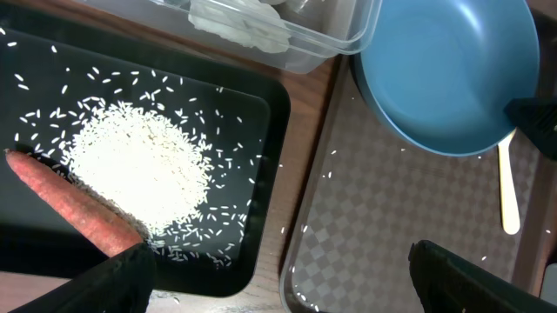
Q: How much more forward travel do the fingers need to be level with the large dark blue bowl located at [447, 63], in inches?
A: approximately 10.4 inches
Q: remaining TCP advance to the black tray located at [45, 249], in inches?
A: approximately 4.1 inches
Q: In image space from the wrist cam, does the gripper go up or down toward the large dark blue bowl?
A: up
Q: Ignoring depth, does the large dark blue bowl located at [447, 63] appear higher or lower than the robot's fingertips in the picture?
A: higher
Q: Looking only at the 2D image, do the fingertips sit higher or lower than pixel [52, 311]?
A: higher
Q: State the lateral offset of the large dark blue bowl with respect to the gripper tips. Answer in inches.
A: right: 7.5 inches
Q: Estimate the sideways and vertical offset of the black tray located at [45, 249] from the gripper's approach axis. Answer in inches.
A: left: 7.7 inches / down: 3.9 inches
